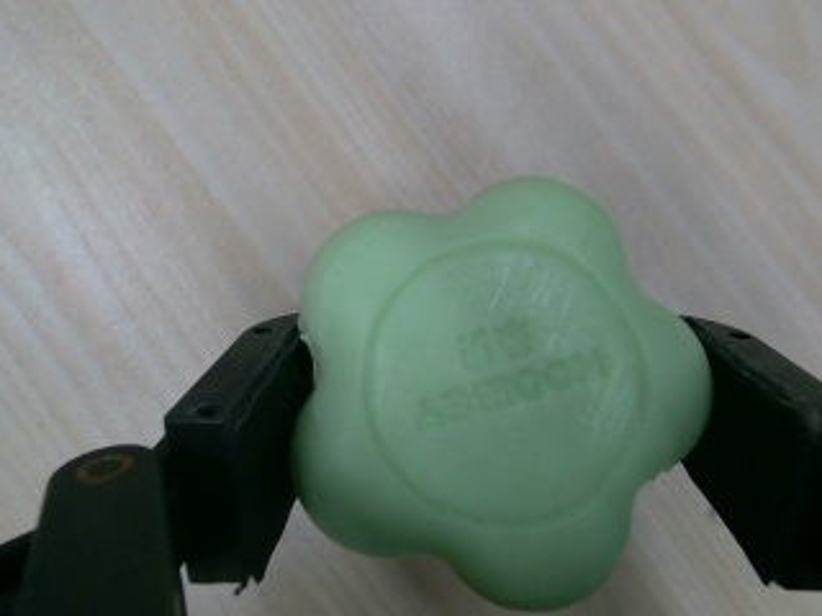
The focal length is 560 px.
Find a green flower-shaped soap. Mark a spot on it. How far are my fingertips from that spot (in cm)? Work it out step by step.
Where the fingertips would meet: pixel (479, 340), depth ~ 11.2 cm
Green flower-shaped soap: pixel (509, 401), depth ~ 7.0 cm
Ahead = object depth - fingertip depth = 7.0 - 11.2 = -4.2 cm
Right of the fingertips ~ 0.0 cm
Down from the fingertips ~ 0.5 cm
Distance = sqrt(ahead**2 + right**2 + down**2) = sqrt((-4.2)**2 + 0.0**2 + 0.5**2) = 4.2 cm
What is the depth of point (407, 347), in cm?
7.1
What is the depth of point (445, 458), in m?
0.070
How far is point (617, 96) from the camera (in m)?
0.131
